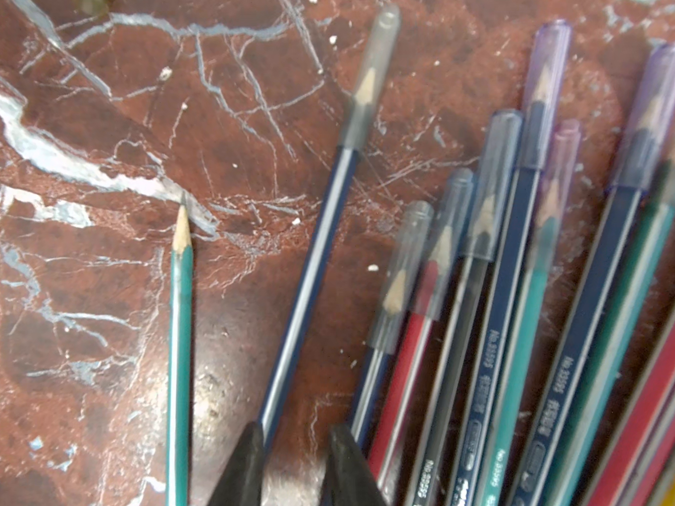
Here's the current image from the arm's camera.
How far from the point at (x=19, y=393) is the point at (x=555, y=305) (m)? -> I get 0.189 metres.
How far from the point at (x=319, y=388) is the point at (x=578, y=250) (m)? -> I get 0.099 metres.
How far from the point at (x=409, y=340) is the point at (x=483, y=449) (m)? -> I get 0.040 metres.
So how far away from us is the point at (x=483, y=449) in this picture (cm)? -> 11.5 centimetres, roughly.
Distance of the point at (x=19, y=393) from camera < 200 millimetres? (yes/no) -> yes
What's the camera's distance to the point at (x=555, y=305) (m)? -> Its depth is about 0.126 metres.
